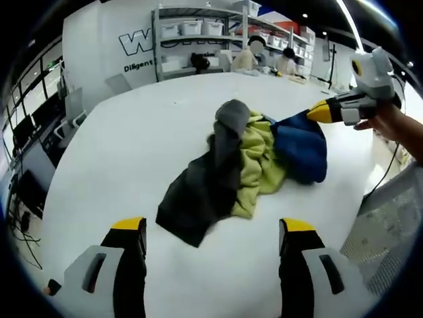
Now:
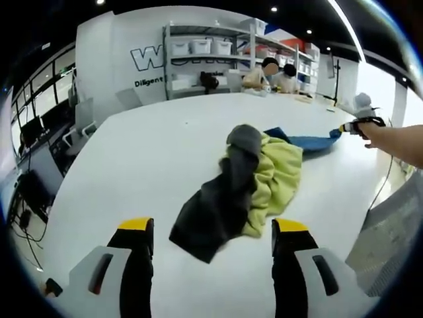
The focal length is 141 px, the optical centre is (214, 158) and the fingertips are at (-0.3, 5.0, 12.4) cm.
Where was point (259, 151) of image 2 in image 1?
[245, 127]
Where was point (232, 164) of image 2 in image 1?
[216, 141]
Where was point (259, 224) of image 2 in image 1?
[250, 204]
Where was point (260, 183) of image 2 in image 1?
[250, 159]
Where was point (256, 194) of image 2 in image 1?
[245, 171]
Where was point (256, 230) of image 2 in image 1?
[247, 211]
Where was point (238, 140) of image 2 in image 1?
[224, 116]
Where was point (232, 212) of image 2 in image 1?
[221, 191]
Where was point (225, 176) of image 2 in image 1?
[211, 153]
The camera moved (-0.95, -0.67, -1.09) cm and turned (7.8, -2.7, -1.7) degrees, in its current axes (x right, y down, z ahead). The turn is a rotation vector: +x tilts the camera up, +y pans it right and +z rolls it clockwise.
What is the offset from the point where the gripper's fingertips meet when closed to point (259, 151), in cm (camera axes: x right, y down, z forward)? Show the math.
Match in image 1: (245, 127)
Lens distortion: small
Without the rotation = (245, 127) rotated by (-7.8, 2.7, 1.7) degrees = (252, 147)
Disparity in x = 252 - 259 = -7 px, too small to triangulate
Depth ≈ 21.9 cm
Right of the camera ≈ 7.3 cm
Down from the camera ≈ -1.1 cm
From the fingertips = (right, down, depth) - fingertips = (7.3, -1.1, 21.9) - (-0.3, 5.0, 12.4) = (7.6, -6.1, 9.5) cm
Between the fingers? no
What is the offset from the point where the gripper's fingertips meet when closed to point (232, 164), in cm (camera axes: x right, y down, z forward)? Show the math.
Match in image 1: (216, 141)
Lens distortion: small
Without the rotation = (216, 141) rotated by (-7.8, 2.7, 1.7) degrees = (223, 160)
Disparity in x = 223 - 232 = -9 px, too small to triangulate
Depth ≈ 20.9 cm
Right of the camera = (x - centre x) · depth / focal length = (232 - 214) · 20.9 / 141 = 2.7 cm
Down from the camera = (y - centre y) · depth / focal length = (164 - 158) · 20.9 / 141 = 0.9 cm
From the fingertips = (right, down, depth) - fingertips = (2.7, 0.9, 20.9) - (-0.3, 5.0, 12.4) = (3.0, -4.1, 8.5) cm
Between the fingers? no
